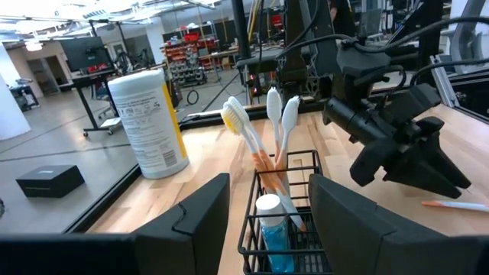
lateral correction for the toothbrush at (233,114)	left
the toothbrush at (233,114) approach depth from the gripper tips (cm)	15
